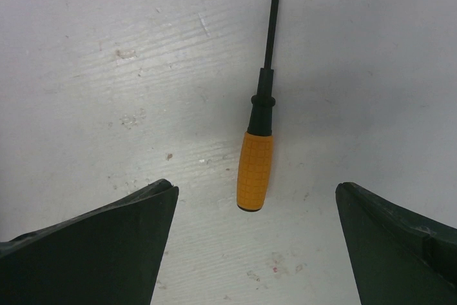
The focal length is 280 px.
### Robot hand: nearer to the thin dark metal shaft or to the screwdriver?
Relative to the fingertips, the closer of the thin dark metal shaft and the screwdriver is the screwdriver.

